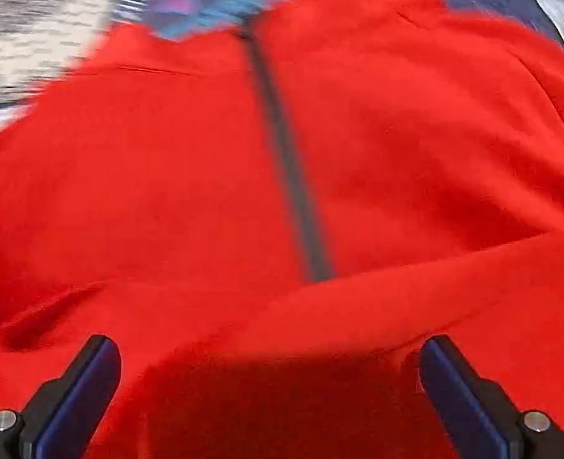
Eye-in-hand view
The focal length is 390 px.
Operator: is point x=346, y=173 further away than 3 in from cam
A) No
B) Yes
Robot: B) Yes
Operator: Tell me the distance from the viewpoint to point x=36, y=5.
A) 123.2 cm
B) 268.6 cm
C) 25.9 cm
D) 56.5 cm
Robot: C) 25.9 cm
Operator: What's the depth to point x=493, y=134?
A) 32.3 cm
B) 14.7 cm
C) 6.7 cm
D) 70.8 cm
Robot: B) 14.7 cm
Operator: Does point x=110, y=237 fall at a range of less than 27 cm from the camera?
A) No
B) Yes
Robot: B) Yes
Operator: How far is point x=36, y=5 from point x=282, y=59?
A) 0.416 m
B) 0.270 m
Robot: B) 0.270 m
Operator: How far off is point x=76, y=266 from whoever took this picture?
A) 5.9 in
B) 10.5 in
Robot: A) 5.9 in
